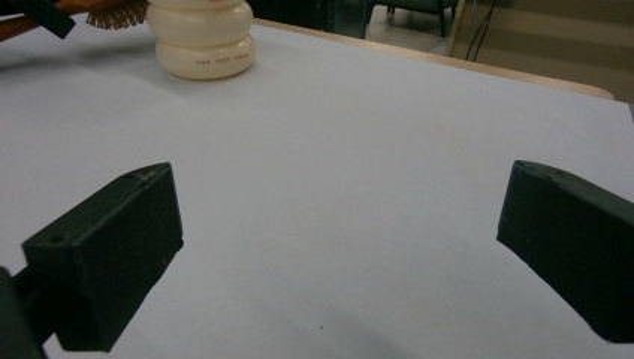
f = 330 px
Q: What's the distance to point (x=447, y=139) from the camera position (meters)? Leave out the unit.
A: 0.251
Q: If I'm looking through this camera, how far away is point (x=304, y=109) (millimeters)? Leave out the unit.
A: 286
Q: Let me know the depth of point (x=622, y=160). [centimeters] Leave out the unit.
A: 23.3
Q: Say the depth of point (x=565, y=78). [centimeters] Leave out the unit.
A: 119.9
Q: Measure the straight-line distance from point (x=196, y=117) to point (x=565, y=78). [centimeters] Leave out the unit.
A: 142.2
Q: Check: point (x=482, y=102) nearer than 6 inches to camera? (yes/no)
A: no
